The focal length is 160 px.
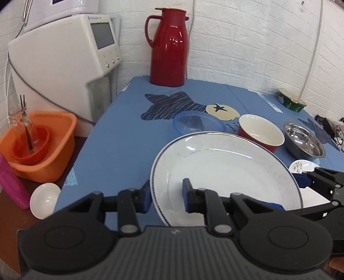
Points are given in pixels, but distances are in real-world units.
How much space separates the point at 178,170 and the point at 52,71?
0.53 meters

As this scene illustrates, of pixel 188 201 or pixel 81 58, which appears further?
pixel 81 58

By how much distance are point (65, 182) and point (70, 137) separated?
0.25 meters

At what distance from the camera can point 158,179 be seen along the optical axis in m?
0.15

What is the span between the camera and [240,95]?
0.59 m

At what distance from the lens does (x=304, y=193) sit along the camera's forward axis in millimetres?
237

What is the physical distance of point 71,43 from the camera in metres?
0.33

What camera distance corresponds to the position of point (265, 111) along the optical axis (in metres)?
0.51

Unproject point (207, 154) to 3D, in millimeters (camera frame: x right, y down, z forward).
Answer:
(38, 15, 203)

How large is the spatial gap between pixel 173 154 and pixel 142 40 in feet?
1.91

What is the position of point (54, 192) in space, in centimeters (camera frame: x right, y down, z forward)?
(-33.4, 13.5, 32.7)

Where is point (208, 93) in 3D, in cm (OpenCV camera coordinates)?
(10.8, -17.7, 55.0)

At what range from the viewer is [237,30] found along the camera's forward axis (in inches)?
20.44

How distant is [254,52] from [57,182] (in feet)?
2.96

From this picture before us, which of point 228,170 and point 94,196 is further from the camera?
point 228,170

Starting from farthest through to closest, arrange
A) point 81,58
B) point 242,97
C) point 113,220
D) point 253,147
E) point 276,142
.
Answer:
point 242,97
point 81,58
point 276,142
point 253,147
point 113,220

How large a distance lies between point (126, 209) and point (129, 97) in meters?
0.44

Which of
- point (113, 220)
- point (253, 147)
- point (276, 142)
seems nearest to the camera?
point (113, 220)

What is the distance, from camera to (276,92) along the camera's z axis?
697 mm

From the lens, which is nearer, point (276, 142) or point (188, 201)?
point (188, 201)

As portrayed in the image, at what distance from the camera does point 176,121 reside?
30.5 centimetres

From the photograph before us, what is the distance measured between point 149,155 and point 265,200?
202 millimetres

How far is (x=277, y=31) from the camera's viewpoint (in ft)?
1.62
